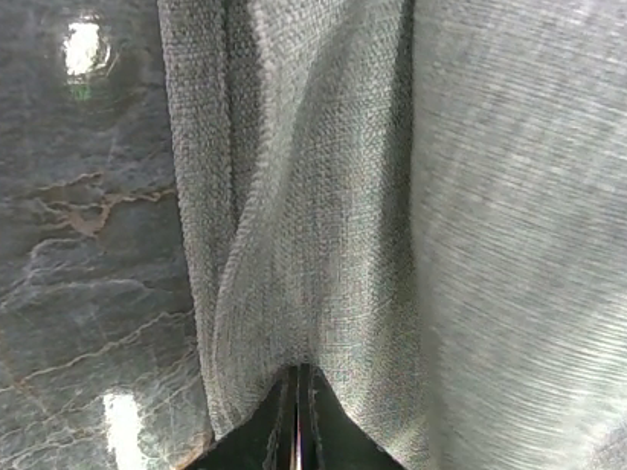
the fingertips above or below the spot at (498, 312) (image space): below
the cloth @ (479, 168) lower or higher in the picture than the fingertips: higher
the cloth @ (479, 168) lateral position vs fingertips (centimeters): right by 3.6
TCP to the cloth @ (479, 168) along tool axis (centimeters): 1.3
